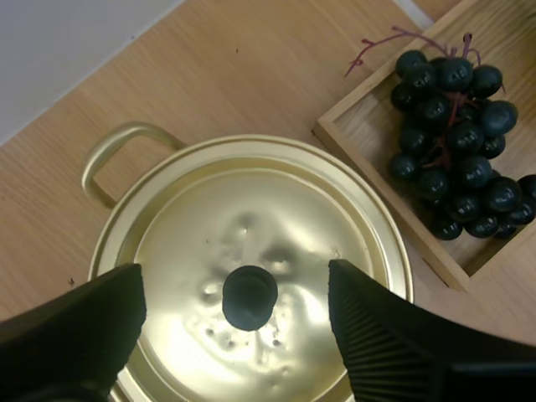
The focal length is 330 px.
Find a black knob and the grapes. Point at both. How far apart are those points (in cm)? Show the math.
Black knob: pixel (249, 296), depth ~ 14.5 cm
Grapes: pixel (456, 142), depth ~ 20.0 cm
Offset across the image ~ 14.7 cm
Depth offset = 20.0 - 14.5 = 5.5 cm
Total distance = sqrt(offset across the image**2 + depth offset**2) = sqrt(14.7**2 + 5.5**2) = 15.7 cm
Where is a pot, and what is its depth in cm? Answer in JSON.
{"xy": [126, 243], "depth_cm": 17.4}
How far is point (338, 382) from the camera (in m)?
0.172
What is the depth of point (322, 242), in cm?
17.8
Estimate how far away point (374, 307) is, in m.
0.080
